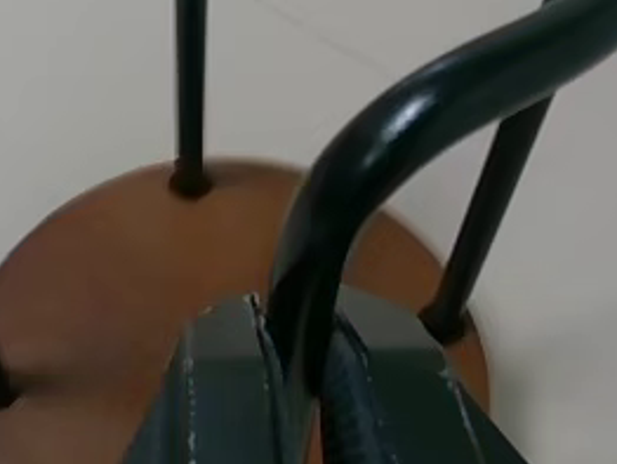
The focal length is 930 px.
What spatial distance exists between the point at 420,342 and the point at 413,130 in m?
0.018

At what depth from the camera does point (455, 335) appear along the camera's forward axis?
0.207 m

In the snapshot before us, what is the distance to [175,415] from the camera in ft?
0.228

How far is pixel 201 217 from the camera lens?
218 millimetres

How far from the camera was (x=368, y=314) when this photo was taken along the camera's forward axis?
8.3 centimetres

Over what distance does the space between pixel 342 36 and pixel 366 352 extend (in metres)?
0.212

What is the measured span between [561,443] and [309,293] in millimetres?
149

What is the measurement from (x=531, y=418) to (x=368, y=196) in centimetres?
15.2

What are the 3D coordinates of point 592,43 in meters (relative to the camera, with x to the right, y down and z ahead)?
(0.022, -0.015, 0.075)

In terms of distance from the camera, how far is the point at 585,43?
0.246 ft

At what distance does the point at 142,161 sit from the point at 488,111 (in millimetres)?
169

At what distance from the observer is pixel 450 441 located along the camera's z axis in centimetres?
7.1

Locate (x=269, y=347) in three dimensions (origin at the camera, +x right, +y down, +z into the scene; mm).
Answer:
(-3, 10, 77)

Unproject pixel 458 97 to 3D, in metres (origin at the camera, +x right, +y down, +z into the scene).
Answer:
(0.011, -0.010, 0.074)

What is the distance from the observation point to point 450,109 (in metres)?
0.074

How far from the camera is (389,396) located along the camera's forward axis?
74 mm

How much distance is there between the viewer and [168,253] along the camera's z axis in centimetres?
21.1
